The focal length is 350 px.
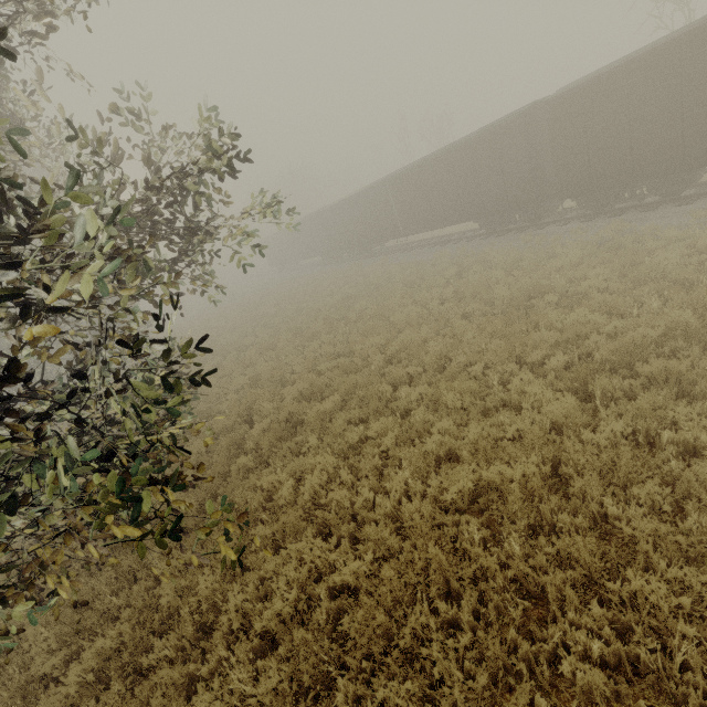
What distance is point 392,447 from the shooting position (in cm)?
692

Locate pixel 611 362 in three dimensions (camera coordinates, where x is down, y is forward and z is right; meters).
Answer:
(0.18, 6.81, 4.97)

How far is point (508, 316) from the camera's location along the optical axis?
418 inches

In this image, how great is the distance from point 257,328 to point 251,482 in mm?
15020

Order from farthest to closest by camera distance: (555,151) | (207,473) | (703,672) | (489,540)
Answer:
1. (555,151)
2. (207,473)
3. (489,540)
4. (703,672)

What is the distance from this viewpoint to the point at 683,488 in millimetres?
4355

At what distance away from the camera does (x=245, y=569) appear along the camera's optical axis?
577cm

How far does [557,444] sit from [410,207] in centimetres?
1909

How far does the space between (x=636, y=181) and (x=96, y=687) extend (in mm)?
18512

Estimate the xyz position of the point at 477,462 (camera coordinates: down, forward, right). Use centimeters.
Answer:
(167, 544, 191)

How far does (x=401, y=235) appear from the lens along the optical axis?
76.0 feet

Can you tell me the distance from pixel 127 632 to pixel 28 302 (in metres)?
4.66

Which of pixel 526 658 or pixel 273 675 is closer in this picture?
pixel 526 658

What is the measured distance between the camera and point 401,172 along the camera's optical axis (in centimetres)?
2041

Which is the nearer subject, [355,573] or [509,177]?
[355,573]

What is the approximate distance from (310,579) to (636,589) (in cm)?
380

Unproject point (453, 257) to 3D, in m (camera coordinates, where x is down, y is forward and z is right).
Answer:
(-5.14, 19.03, 5.38)

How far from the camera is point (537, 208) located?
1598cm

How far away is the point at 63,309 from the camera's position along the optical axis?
2906 millimetres

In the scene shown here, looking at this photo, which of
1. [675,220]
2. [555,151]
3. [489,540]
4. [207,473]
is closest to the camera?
[489,540]

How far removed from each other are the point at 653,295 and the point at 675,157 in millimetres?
6514

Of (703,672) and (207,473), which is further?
(207,473)
